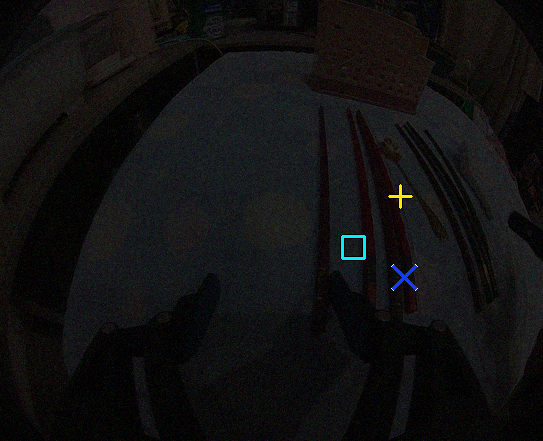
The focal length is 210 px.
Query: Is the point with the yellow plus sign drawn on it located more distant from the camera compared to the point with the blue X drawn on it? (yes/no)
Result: Yes
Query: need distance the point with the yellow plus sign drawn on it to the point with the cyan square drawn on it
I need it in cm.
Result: About 7 cm
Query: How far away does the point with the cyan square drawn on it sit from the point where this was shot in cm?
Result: About 13 cm
